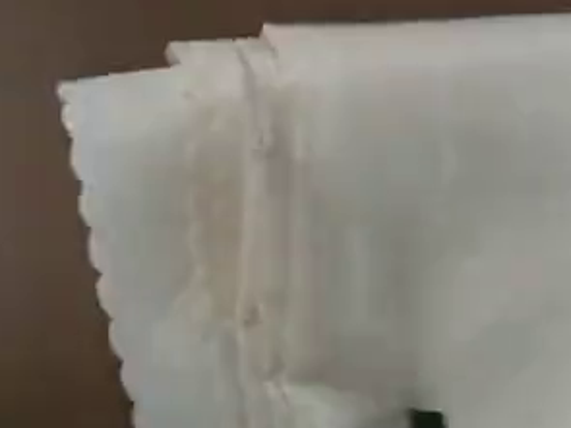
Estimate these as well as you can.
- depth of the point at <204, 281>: 5.4 in.
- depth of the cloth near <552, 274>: 5.7 in.
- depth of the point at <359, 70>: 5.4 in.
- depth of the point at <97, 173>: 5.3 in.
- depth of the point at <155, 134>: 5.2 in.
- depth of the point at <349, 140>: 5.4 in.
